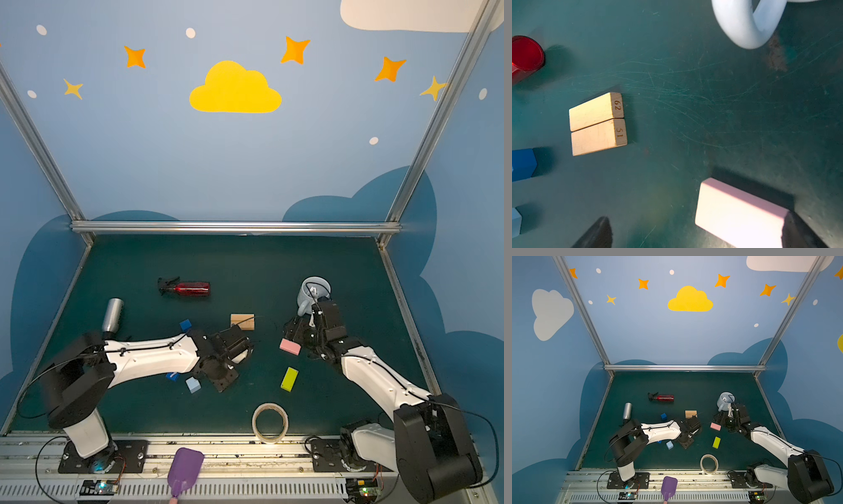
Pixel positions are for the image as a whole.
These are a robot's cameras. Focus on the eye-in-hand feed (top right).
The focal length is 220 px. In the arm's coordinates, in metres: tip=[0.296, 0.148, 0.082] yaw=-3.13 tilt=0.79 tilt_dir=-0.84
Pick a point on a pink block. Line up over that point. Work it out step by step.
Pink block: at (741, 223)
Spot straight below the gripper: (741, 190)
Gap right in the image ≈ 0.003 m
Gap up in the image ≈ -0.018 m
Image right, in the arm's axes = (cos(yaw), sin(yaw)) = (cos(-3.13), sin(-3.13)) = (-1.000, -0.012)
Image up, in the arm's axes = (-sin(yaw), cos(yaw)) = (0.012, -1.000)
Move = gap right · image right + gap up · image up = 0.003 · (-1.000, -0.012) + (-0.018) · (0.012, -1.000) = (-0.003, 0.018) m
New position = tip + move = (0.296, 0.148) + (-0.003, 0.018) = (0.293, 0.166) m
Distance to move = √((-0.003)² + 0.018²) = 0.018 m
Lined up already (within 0.02 m)? 0.018 < 0.02, so yes
